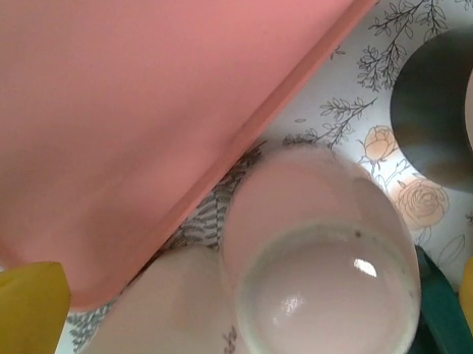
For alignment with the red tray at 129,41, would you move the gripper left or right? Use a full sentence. Relative to the end effector, the red tray at 129,41 falls on the left.
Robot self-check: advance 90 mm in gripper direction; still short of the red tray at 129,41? yes
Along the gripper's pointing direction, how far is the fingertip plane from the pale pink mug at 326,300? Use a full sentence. Along the tool axis, the pale pink mug at 326,300 sits beyond the tool tip by 1.2 cm.
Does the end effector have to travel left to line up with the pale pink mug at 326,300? no
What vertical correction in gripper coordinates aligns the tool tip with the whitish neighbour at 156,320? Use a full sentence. The gripper's vertical error to the whitish neighbour at 156,320, expressed in its own frame, is 7.1 cm down.
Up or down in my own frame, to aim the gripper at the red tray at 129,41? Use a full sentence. In gripper coordinates, the vertical direction toward the red tray at 129,41 is up.
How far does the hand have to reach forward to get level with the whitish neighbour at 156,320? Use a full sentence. The axial distance from the jaws to the whitish neighbour at 156,320 is 4.4 cm.
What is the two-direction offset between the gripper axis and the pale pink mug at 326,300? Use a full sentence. The in-plane displacement from the gripper axis to the pale pink mug at 326,300 amounts to 1.8 cm right and 2.1 cm down.
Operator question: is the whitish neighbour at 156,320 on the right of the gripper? no
